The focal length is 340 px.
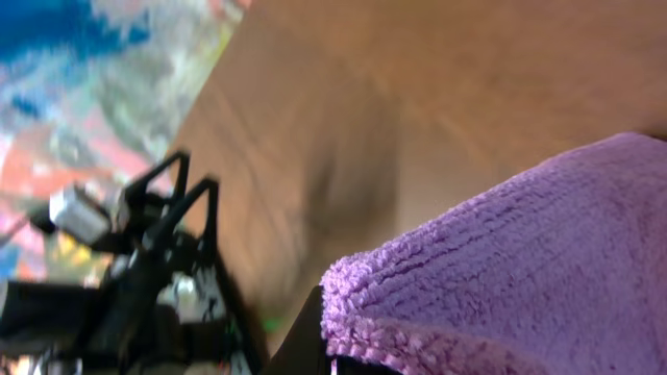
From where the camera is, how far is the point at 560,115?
298mm

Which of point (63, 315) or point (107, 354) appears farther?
point (107, 354)

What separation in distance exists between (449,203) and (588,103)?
0.477 feet

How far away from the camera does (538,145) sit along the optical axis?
11.95 inches

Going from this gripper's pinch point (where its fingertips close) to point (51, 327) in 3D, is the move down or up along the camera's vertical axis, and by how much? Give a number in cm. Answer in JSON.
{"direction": "down", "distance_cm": 8.6}

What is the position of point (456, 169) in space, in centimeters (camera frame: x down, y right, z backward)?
(-1.7, 13.1, -35.0)

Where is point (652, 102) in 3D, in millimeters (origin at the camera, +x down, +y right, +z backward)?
(-64, 249, -259)

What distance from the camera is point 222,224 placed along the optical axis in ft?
2.04

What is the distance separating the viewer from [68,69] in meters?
0.89

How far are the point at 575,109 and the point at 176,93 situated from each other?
105.4 cm

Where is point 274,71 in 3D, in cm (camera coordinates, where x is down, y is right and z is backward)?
(-21.2, -10.3, -62.5)

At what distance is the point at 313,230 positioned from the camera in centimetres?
46.5

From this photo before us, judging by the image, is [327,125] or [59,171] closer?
[327,125]

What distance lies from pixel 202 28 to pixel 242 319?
84.2cm

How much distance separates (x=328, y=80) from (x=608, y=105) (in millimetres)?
347

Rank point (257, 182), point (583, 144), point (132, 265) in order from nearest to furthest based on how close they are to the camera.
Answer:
1. point (583, 144)
2. point (132, 265)
3. point (257, 182)

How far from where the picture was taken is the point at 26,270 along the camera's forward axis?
1121mm

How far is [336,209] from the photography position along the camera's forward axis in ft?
1.46

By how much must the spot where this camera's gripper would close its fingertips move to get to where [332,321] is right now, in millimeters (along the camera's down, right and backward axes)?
(-7, 1, 25)

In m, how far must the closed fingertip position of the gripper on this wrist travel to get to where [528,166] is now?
0.28

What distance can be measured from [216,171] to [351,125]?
1.123ft

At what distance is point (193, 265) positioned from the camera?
1.036ft

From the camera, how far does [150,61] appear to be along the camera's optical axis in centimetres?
96.9

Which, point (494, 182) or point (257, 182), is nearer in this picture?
point (494, 182)

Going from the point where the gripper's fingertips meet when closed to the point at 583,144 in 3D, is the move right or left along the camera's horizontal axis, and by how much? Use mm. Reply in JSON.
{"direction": "right", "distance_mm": 212}

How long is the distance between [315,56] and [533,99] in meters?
0.35

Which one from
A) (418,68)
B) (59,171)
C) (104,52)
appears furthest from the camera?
(59,171)
